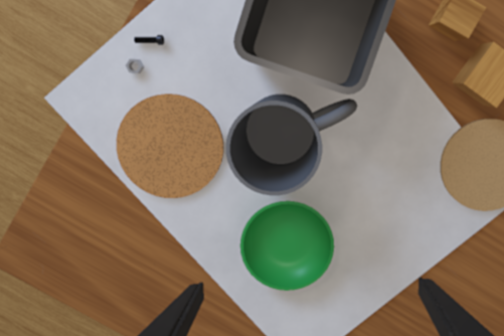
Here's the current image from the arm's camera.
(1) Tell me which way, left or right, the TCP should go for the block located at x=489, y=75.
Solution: Right
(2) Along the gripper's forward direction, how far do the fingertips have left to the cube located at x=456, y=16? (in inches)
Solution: 9 in
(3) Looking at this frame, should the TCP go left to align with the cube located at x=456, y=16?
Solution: No
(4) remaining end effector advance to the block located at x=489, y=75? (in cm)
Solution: 23 cm
